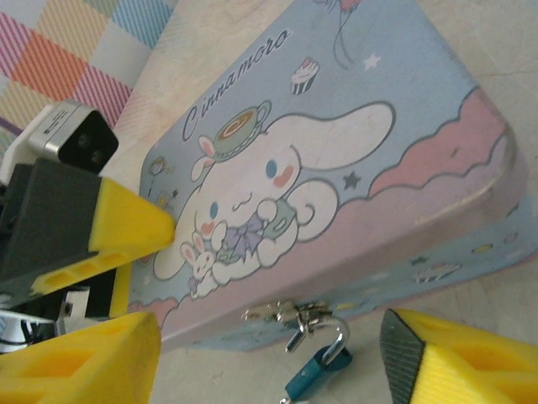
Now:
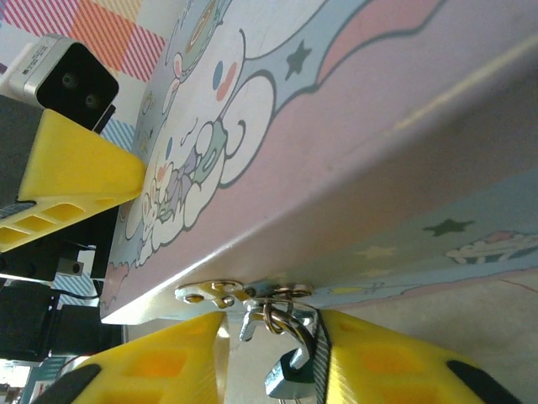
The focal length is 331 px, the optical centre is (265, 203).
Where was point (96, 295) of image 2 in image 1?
[24, 340]
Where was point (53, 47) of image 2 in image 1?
[73, 113]
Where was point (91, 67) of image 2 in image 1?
[99, 126]
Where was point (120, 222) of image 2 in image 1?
[140, 266]
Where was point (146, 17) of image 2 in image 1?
[100, 58]
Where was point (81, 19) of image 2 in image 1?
[31, 52]
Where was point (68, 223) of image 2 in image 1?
[112, 264]
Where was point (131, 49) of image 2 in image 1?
[81, 86]
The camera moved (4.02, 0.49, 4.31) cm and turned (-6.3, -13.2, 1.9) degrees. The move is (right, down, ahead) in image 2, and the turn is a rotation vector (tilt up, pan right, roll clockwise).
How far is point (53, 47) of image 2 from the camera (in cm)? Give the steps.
Same point in image 1: (73, 113)
Lens distortion: small
Corrected for the turn = (73, 113) rotated by (6.3, 13.2, -1.9) degrees = (157, 88)
Disparity in x = 157 − 53 = 104 px
Pixels from centre = 157 − 265 = -108 px
Depth = (focal length × move right − pixels from centre × move ahead) / disparity = (331 × 4.02 − (-108) × 4.31) / 104 = (1330.62 − (-465.48)) / 104 = 1796.1 / 104 = 17.3 cm
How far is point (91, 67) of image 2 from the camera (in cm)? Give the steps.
Same point in image 1: (99, 126)
Lens distortion: small
Corrected for the turn = (99, 126) rotated by (6.3, 13.2, -1.9) degrees = (180, 99)
Disparity in x = 180 − 91 = 89 px
Pixels from centre = 180 − 265 = -85 px
Depth = (focal length × move right − pixels from centre × move ahead) / disparity = (331 × 4.02 − (-85) × 4.31) / 89 = (1330.62 − (-366.35)) / 89 = 1696.97 / 89 = 19.1 cm
